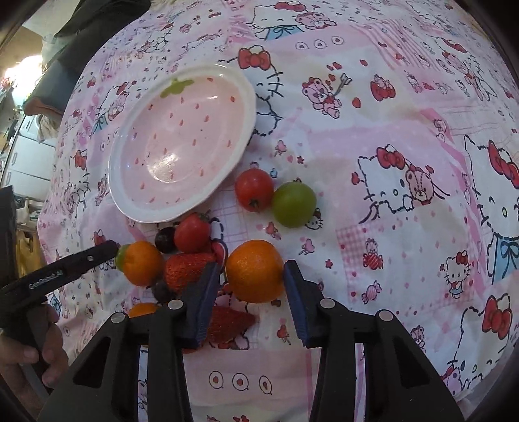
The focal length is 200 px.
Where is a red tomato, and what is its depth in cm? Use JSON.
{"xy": [254, 190], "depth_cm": 14.0}
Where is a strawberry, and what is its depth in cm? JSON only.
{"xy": [184, 269], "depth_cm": 14.5}
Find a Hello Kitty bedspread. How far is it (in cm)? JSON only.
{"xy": [373, 136], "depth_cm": 13.0}
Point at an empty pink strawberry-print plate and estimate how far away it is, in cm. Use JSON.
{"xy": [129, 198], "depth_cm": 19.6}
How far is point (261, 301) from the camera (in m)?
0.120
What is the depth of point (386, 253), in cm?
11.3
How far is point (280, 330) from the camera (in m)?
0.128
